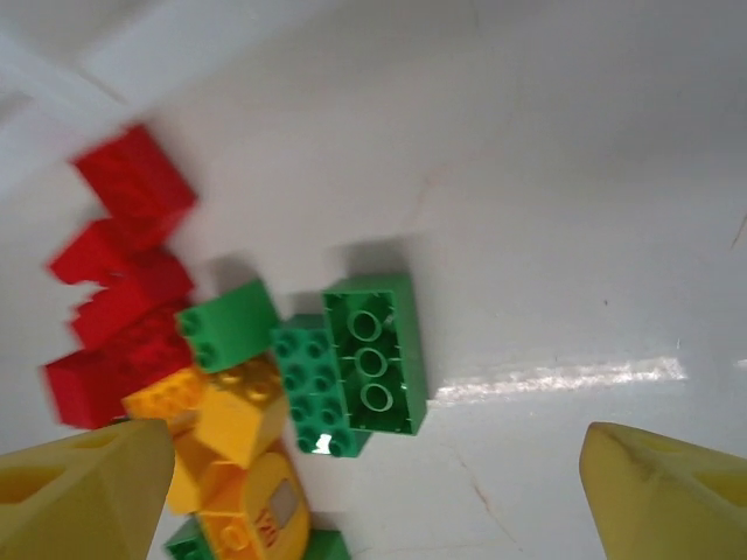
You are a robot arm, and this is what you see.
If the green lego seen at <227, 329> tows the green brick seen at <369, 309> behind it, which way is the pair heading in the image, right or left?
left
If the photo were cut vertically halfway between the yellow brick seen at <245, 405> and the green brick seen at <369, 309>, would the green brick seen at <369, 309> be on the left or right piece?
right
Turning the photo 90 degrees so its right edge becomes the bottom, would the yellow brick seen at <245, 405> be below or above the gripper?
above
